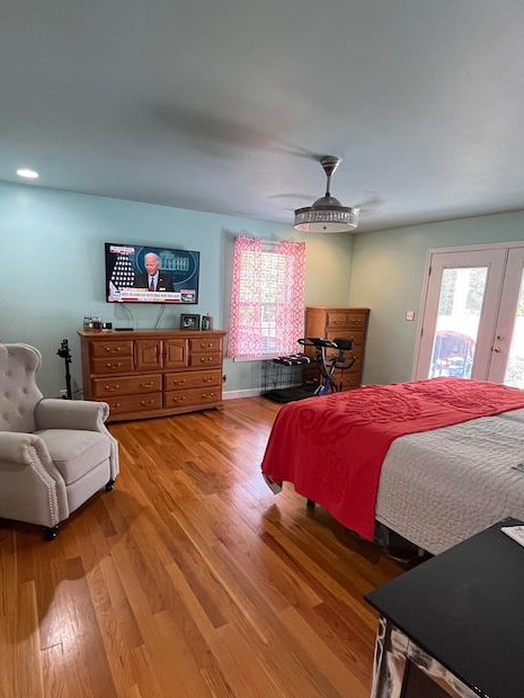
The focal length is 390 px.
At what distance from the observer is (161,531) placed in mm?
2223

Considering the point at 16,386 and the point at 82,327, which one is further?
the point at 82,327

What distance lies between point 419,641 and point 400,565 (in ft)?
4.89

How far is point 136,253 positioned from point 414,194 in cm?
290

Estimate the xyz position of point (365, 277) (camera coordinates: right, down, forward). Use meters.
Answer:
(1.54, -1.03, 6.05)

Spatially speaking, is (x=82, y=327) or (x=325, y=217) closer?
(x=325, y=217)

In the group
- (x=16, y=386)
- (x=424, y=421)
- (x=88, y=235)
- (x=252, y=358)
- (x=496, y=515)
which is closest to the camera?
(x=496, y=515)

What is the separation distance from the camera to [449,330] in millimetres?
4968

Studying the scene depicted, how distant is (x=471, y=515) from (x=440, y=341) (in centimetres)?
381

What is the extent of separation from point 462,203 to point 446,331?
1533 millimetres

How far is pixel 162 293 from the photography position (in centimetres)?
463

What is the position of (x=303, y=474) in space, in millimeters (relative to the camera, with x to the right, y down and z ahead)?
(249, 770, 2306)

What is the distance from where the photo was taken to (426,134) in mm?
2520

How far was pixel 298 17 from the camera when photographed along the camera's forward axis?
153 cm

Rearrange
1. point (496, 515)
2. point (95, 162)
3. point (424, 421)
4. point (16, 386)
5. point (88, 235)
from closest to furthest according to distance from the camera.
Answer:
point (496, 515)
point (424, 421)
point (16, 386)
point (95, 162)
point (88, 235)

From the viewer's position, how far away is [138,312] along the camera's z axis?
4598 mm

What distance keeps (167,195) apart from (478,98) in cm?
290

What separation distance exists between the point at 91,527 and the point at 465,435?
7.24ft

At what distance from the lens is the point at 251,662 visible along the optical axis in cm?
141

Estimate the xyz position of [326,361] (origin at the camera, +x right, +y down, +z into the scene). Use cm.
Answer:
(84, 20, 522)

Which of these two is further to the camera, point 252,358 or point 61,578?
point 252,358

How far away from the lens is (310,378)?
581 centimetres

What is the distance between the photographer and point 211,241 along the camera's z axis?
16.5 ft
